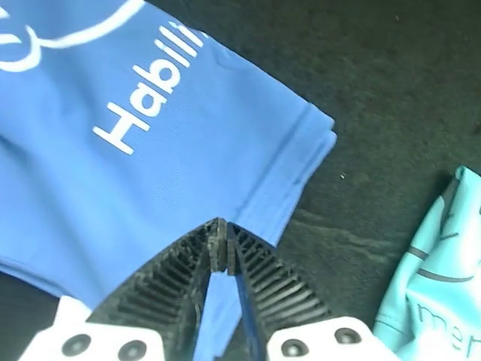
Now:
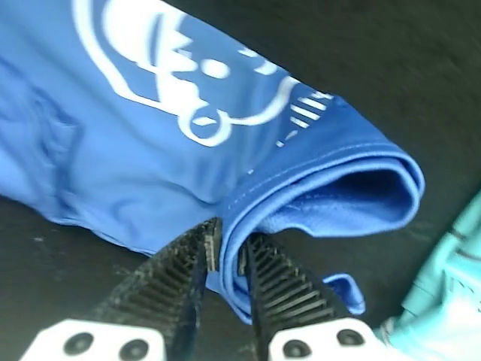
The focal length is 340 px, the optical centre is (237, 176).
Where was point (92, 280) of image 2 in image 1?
out of view
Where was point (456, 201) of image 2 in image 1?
[410, 214]
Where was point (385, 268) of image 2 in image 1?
[342, 301]
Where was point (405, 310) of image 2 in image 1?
hidden
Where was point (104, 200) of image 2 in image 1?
out of view
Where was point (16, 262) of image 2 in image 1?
out of view
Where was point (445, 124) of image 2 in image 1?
[387, 126]
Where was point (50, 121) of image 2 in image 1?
out of view
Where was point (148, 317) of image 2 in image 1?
on the gripper
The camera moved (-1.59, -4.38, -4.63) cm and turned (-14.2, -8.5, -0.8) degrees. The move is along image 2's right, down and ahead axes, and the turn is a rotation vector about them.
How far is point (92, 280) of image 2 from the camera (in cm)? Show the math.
Same point in image 1: out of view, so can't triangulate
Depth ≈ 26.1 cm
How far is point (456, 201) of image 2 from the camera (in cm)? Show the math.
Same point in image 1: (410, 214)
Lens distortion: small
Corrected for the turn = (410, 214) rotated by (14.2, 8.5, 0.8) degrees = (480, 132)
Shift in y = 132 - 201 = -69 px
Pixels from centre = 132 - 176 = -44 px
Depth = (focal length · move down - pixels from centre · move ahead) / shift = (340 · (-4.38) - (-44) · (-4.63)) / (-69) = (-1489.2 - 203.72) / (-69) = -1692.92 / (-69) = 24.5 cm
